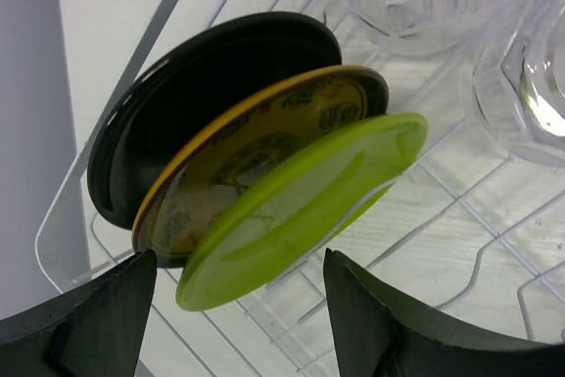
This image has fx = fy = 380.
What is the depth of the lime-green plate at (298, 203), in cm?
17.4
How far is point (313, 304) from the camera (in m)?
0.30
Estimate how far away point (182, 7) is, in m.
0.28
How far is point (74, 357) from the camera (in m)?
0.08
